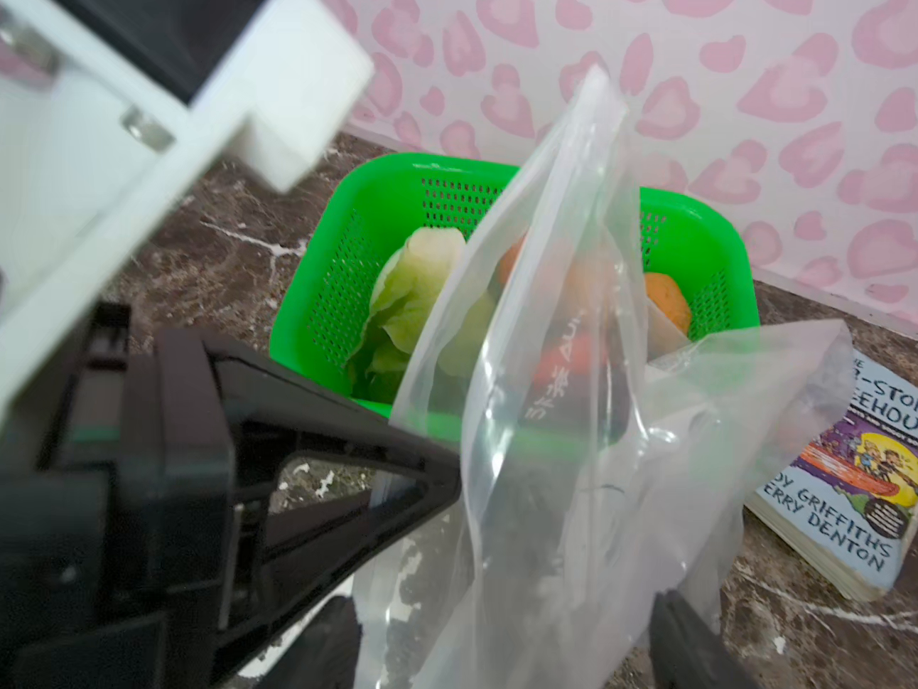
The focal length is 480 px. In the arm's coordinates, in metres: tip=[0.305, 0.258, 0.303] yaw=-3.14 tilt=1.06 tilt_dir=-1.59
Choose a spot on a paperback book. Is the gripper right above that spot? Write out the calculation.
Paperback book: pixel (872, 481)
Where the gripper would land: (479, 671)
Gap right in the picture ≈ 0.326 m
Gap up in the picture ≈ 0.123 m
Picture right, in the arm's axes = (cos(yaw), sin(yaw)) = (cos(-3.14), sin(-3.14)) = (-1.000, -0.002)
Picture up, in the arm's axes = (-sin(yaw), cos(yaw)) = (0.002, -1.000)
Move = gap right * picture right + gap up * picture up = 0.326 * (-1.000, -0.002) + 0.123 * (0.002, -1.000) = (-0.326, -0.124) m
Goal = tip + move = (0.305, 0.258) + (-0.326, -0.124) = (-0.021, 0.134) m
Distance to move = sqrt((-0.326)^2 + (-0.124)^2) = 0.349 m
Lined up (within 0.02 m)? 0.349 >= 0.02, so no
